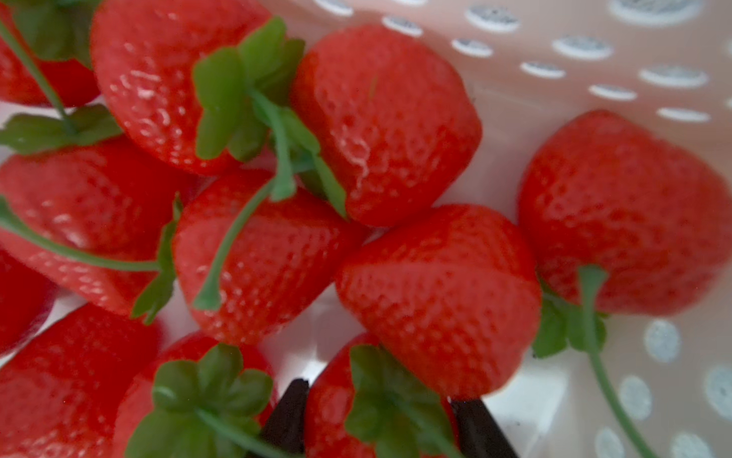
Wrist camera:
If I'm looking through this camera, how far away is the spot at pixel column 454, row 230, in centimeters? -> 6.7
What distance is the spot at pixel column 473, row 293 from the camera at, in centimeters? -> 6.3
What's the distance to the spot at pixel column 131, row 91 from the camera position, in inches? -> 2.6
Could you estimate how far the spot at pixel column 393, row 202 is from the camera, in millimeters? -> 71
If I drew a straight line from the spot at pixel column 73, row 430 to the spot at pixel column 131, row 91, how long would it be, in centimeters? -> 8.3
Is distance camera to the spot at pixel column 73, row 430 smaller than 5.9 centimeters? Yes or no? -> No.
